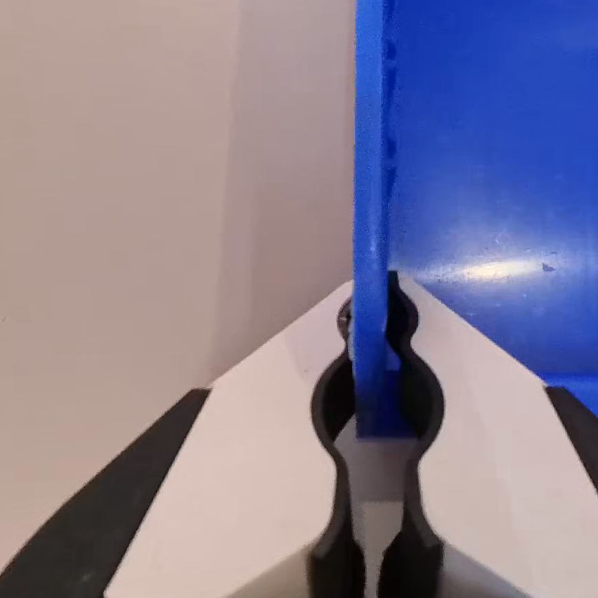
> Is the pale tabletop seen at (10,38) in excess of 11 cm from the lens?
Yes
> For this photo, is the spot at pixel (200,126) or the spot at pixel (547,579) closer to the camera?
The spot at pixel (547,579)
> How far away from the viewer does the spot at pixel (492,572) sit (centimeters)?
6.1 cm
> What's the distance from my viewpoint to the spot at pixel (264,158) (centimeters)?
20.0 cm
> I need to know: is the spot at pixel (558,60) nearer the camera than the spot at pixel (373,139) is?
No
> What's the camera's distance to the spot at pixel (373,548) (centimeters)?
16.2 cm
